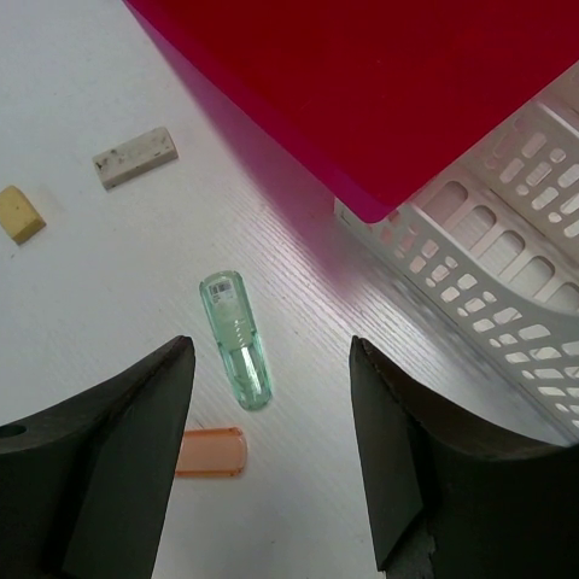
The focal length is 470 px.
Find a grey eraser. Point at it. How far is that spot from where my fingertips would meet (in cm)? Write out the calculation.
Where the fingertips would meet: at (270, 349), depth: about 14.9 cm
Grey eraser: at (117, 165), depth: about 31.4 cm
Ahead = object depth - fingertip depth = 31.4 - 14.9 = 16.5 cm
Right of the fingertips: about -11.0 cm
Down from the fingertips: about -10.4 cm
Distance = sqrt(ahead^2 + right^2 + down^2) = sqrt(16.5^2 + (-11.0)^2 + (-10.4)^2) = 22.4 cm
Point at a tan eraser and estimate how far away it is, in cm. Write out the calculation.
Pixel: (10, 205)
Opposite edges: (1, 226), (30, 203)
Span in the image = sqrt((30 - 1)^2 + (226 - 203)^2) = 37 px
True span: about 2.3 cm
Depth = focal length * true span / span in the image = 470 * 2.3 / 37 = 29.2 cm
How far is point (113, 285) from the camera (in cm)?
31.0
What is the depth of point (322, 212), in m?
0.311
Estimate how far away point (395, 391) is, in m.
0.100
